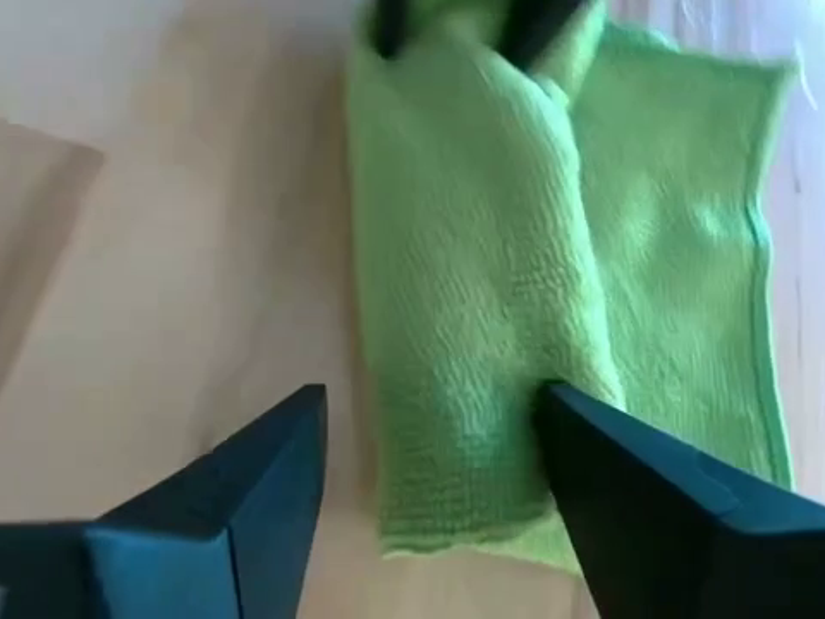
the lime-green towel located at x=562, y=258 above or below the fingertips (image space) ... Above.
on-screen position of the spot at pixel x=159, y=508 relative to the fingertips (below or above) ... Below.
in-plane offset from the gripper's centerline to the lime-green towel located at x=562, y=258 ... 1 in to the right, then 1 in up.
